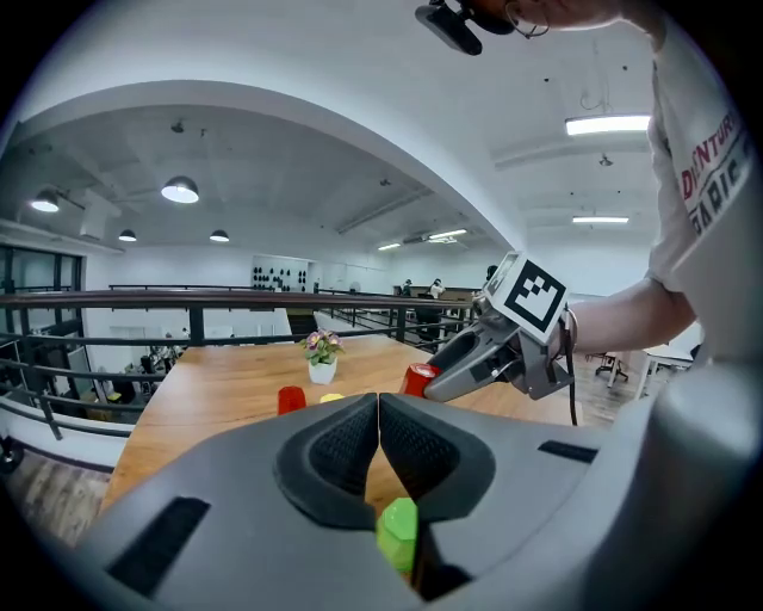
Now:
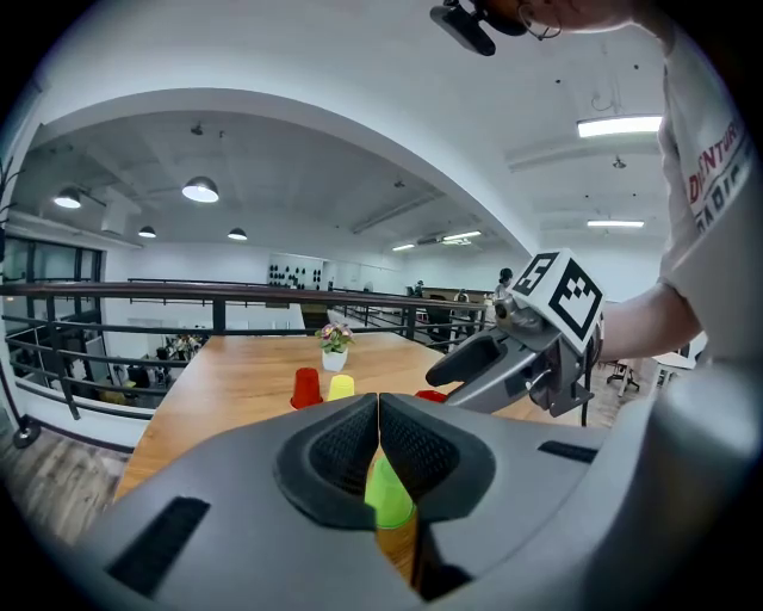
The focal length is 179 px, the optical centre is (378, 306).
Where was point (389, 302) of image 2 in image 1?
[377, 303]
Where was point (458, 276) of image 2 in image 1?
[446, 274]
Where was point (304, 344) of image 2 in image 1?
[290, 352]
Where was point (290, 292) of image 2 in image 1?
[275, 296]
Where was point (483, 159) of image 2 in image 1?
[470, 157]
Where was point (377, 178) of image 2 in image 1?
[362, 176]
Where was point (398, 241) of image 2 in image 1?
[384, 241]
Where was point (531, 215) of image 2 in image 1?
[516, 213]
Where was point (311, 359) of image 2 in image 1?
[298, 370]
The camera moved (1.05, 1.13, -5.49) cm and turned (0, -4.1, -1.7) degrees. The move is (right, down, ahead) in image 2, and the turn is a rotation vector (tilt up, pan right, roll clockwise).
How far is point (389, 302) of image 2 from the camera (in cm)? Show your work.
Match in image 1: (377, 303)
Lens distortion: small
Without the rotation = (377, 303) rotated by (0, 4.1, 1.7) degrees = (390, 303)
Shift in x = 390 - 389 = 1 px, too small to triangulate
Depth: about 122.7 cm
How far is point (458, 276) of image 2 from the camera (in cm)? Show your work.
Match in image 1: (446, 274)
Lens distortion: small
Without the rotation = (446, 274) rotated by (0, 4.1, 1.7) degrees = (462, 275)
Shift in x = 462 - 458 = 4 px, too small to triangulate
Depth: about 500.9 cm
